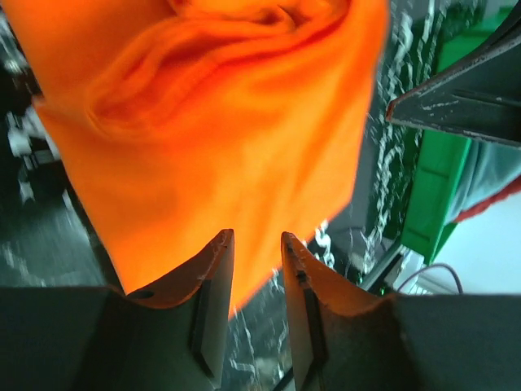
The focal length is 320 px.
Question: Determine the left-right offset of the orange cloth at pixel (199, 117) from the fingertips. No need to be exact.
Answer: The side offset from the fingertips to the orange cloth at pixel (199, 117) works out to 3 centimetres left.

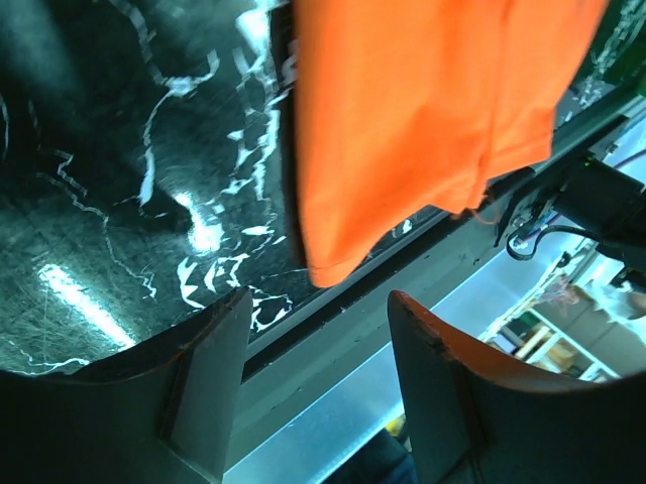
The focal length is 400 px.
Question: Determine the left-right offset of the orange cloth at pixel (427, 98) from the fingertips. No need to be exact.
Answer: The side offset from the fingertips to the orange cloth at pixel (427, 98) works out to 5 centimetres right.

